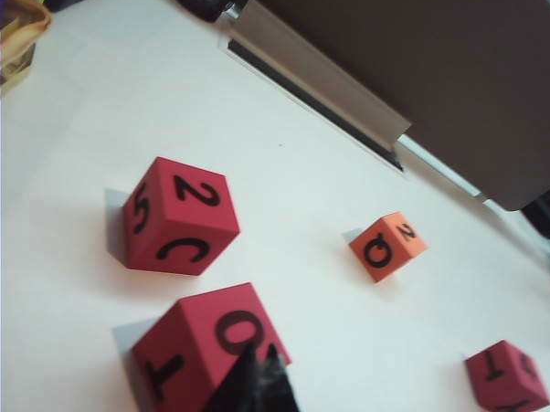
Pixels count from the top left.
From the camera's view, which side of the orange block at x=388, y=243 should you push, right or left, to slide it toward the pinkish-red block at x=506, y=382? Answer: left
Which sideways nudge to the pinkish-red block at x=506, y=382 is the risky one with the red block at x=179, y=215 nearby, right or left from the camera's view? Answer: left
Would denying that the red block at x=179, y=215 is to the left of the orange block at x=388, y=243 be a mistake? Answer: yes
